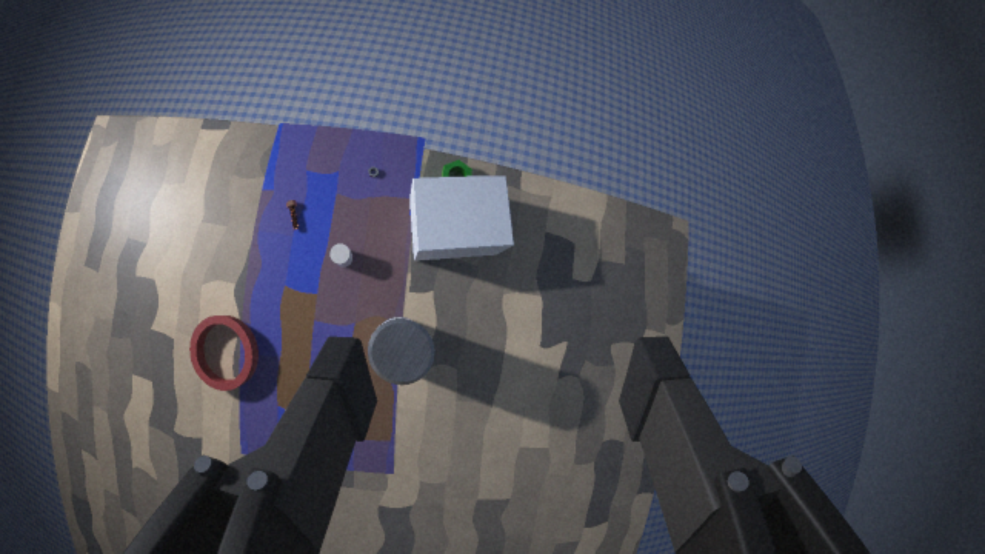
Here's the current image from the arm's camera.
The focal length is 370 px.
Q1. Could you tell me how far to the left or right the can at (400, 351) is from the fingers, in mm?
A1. left by 92

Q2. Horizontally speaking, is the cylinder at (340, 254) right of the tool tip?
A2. No

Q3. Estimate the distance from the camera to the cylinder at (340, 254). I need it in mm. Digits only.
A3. 425

